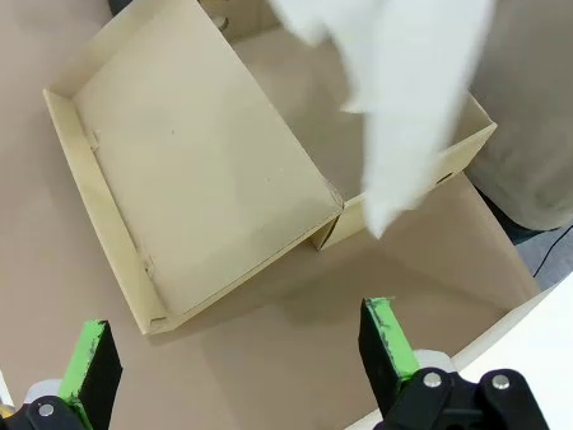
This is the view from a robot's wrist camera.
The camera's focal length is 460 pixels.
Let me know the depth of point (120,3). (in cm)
58.5 cm

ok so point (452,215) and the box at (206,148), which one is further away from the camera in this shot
point (452,215)

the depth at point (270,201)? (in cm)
41.6 cm

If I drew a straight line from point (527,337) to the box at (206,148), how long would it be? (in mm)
347 mm

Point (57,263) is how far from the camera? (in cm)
46.3 cm

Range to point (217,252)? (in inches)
17.1 in

